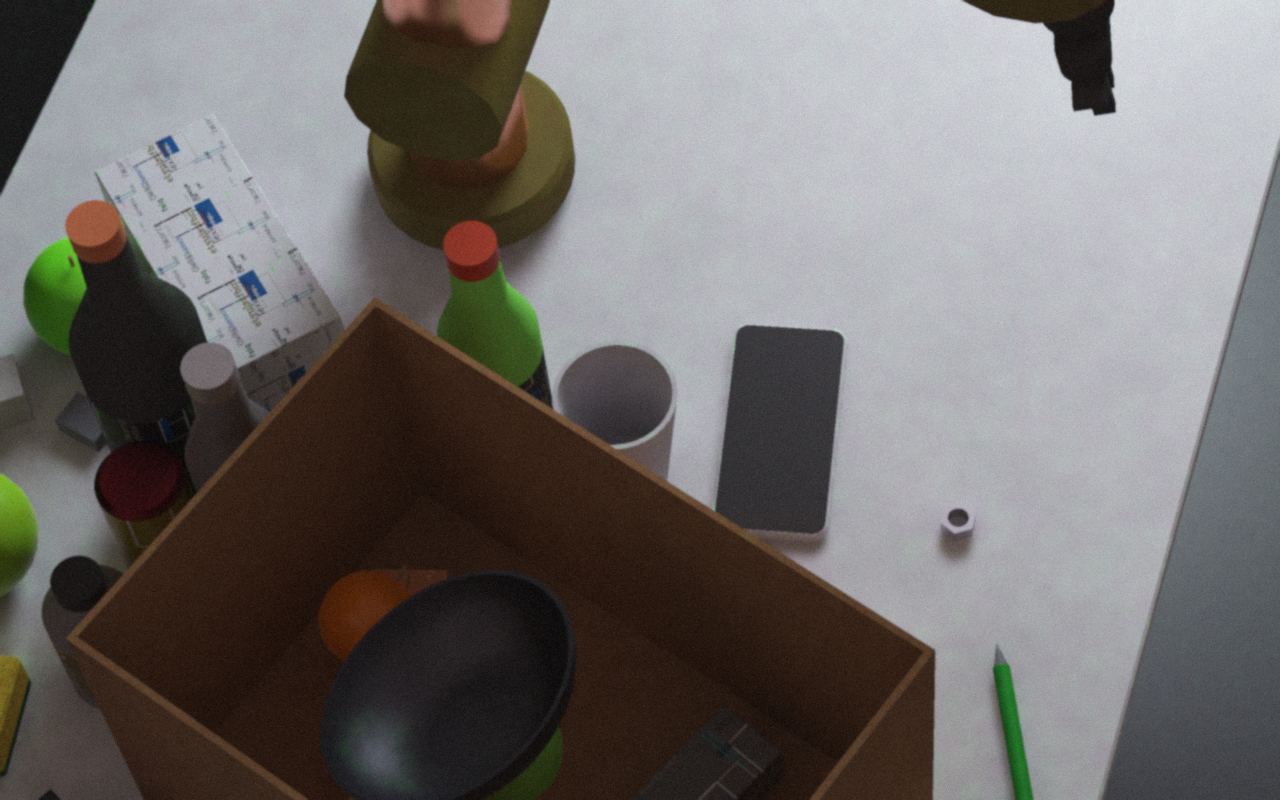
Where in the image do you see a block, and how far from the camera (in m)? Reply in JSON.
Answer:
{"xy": [81, 423], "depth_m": 2.104}

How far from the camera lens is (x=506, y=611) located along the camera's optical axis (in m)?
1.844

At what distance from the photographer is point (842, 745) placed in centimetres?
193.8

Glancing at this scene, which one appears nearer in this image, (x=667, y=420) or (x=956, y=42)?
(x=667, y=420)

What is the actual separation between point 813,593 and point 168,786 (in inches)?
15.49

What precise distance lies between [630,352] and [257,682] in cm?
29.7

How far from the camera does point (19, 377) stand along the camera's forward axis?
2.106 m

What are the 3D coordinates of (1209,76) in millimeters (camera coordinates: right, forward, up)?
(370, 2194, 210)

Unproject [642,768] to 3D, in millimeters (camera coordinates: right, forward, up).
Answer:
(1, 1971, -215)

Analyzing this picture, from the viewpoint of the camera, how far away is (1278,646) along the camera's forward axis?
2.722 metres

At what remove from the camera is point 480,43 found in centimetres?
202.2

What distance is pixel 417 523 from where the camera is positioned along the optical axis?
206.4 centimetres

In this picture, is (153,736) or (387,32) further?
(387,32)

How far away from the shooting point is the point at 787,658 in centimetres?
189.0

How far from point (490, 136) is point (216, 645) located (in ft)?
1.164

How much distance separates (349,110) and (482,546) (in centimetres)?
34.4

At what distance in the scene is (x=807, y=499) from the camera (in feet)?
6.718

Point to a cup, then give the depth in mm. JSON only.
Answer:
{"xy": [621, 400], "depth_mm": 2055}
